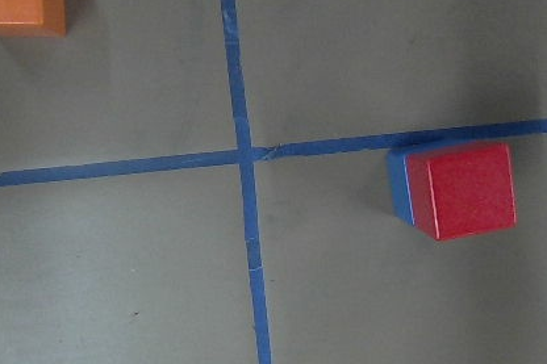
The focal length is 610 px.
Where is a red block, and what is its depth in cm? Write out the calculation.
Position in the image: (459, 183)
Edges: (411, 198), (511, 183)
Apparent size = sqrt((511 - 411)^2 + (198 - 183)^2) = 101 px
Real size: about 6.0 cm
Depth = focal length * real size / apparent size = 610 * 6.0 / 101 = 36.2 cm
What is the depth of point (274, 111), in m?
0.434
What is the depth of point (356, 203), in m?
0.450
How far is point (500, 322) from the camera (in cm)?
47.5
